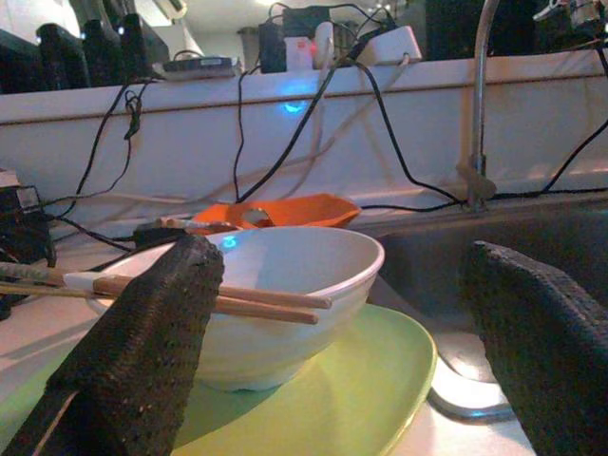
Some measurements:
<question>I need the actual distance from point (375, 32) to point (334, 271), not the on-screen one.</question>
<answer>46.0 cm</answer>
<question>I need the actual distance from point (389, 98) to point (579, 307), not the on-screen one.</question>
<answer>58.4 cm</answer>
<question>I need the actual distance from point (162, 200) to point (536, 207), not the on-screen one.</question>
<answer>57.6 cm</answer>
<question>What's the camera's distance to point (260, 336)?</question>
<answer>16.1 cm</answer>
